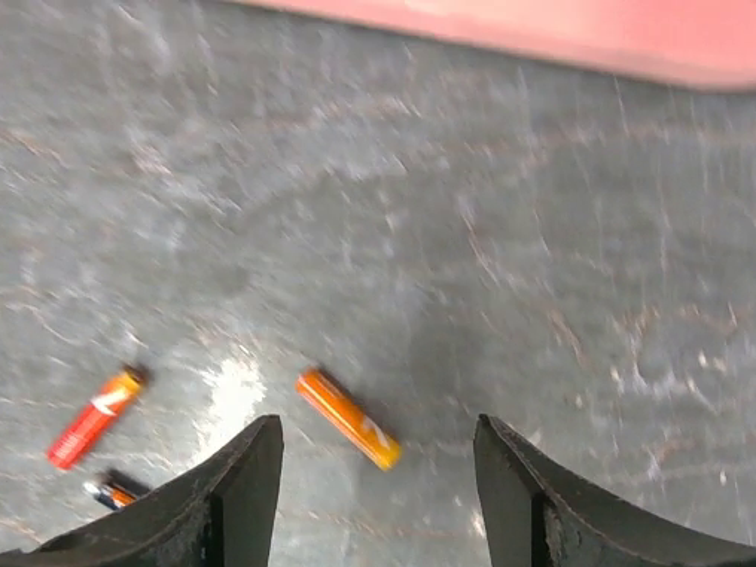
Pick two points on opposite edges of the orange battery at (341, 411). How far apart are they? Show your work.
Actual size: about 4.4 cm
Edge pixels: (303, 375), (394, 460)
Size in pixels = sqrt((394 - 303)^2 + (460 - 375)^2) = 125 px
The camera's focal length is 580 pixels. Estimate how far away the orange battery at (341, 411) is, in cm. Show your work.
Distance = focal length * actual size / size in pixels = 580 * 4.4 / 125 = 20.4 cm
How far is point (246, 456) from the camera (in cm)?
11.5
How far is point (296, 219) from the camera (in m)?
0.21
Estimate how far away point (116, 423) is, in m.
0.21
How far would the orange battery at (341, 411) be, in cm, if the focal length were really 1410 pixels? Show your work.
Distance = focal length * actual size / size in pixels = 1410 * 4.4 / 125 = 49.6 cm
